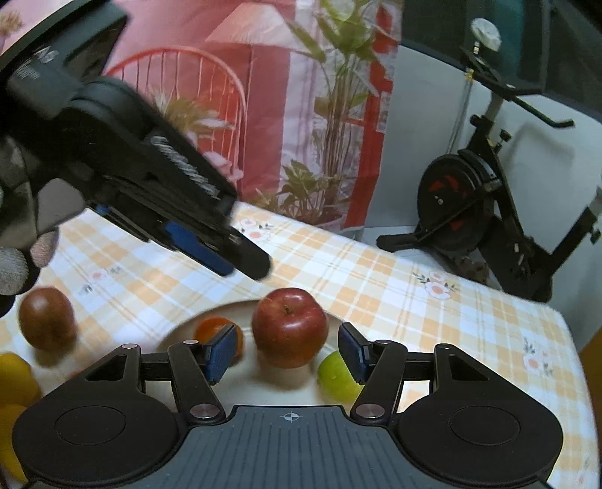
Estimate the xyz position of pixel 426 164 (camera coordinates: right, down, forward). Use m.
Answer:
(0.738, -0.527, 1.313)

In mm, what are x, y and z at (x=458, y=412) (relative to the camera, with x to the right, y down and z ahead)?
(40, 35, 50)

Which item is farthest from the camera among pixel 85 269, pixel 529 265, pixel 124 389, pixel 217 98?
pixel 529 265

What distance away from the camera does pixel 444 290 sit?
0.333 meters

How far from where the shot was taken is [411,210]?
1.452 meters

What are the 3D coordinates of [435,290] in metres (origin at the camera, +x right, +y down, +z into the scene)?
(0.194, 0.036, 0.333)

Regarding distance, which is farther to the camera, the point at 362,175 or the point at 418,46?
the point at 418,46

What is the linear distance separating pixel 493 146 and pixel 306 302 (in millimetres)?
1125

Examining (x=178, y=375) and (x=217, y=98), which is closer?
(x=178, y=375)

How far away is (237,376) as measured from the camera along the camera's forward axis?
214 millimetres

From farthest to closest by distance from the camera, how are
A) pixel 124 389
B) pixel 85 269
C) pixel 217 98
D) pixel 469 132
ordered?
pixel 469 132 > pixel 217 98 > pixel 85 269 > pixel 124 389

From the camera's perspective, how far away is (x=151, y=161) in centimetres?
7.8

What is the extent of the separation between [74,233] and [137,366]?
0.437 meters

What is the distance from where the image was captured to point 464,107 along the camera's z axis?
112.8 cm

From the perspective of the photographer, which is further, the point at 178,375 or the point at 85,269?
the point at 85,269

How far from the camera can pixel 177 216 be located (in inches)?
4.30

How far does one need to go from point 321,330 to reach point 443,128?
149.0cm

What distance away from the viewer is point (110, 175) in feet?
0.291

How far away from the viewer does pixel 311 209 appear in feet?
2.969

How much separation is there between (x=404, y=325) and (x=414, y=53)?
136.7 cm

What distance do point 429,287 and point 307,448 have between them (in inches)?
13.55

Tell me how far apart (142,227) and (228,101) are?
22.86 inches

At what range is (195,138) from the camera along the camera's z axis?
61.7 centimetres
